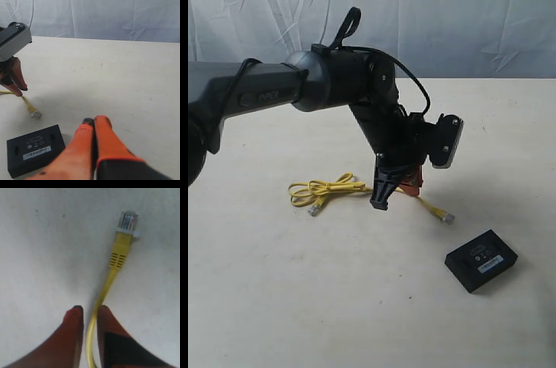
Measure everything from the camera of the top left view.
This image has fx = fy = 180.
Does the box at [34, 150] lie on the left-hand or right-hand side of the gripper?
left
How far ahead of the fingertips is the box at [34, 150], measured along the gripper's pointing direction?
5.0 inches
